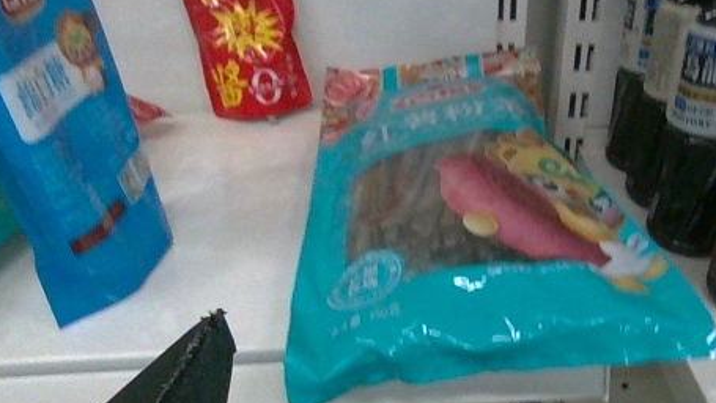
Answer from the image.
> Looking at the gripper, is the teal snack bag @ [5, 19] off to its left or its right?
left
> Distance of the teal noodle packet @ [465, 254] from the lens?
323 mm
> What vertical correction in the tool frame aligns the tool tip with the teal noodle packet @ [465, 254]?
down: 118 mm
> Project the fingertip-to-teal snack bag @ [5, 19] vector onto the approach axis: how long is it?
221 mm
